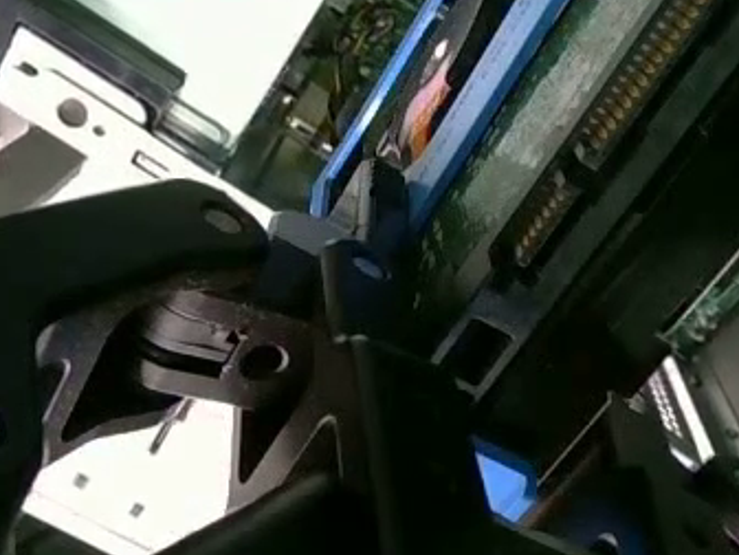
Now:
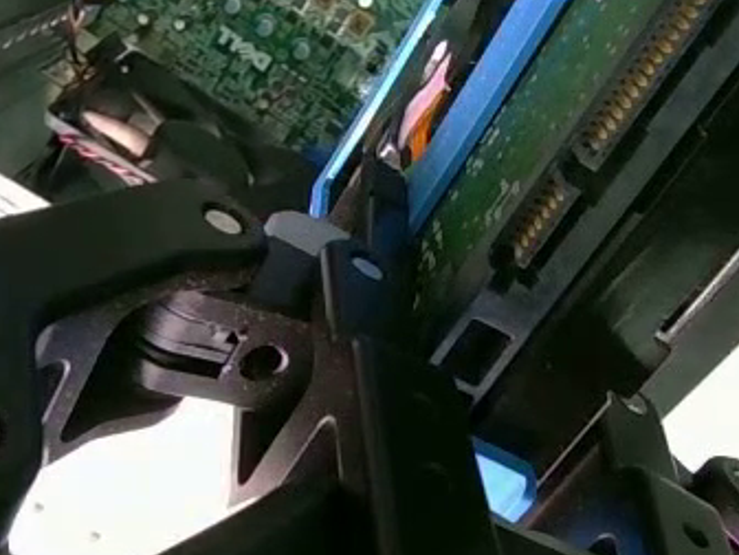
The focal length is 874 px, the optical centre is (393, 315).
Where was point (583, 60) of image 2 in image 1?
moved
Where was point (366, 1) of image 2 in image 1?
hidden
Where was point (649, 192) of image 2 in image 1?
moved
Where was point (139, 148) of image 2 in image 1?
hidden
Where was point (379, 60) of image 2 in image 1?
hidden
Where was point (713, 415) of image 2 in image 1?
out of view
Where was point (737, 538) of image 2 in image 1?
on the gripper
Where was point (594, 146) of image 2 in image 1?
moved
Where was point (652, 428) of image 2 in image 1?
on the gripper
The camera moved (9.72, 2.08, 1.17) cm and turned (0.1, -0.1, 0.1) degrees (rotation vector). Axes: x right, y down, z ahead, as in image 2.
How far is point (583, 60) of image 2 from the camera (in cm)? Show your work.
In image 1: it moved, so can't triangulate
Depth ≈ 12.3 cm
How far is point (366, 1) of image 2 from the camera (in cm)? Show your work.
In image 1: hidden, so can't triangulate
Depth ≈ 38.1 cm
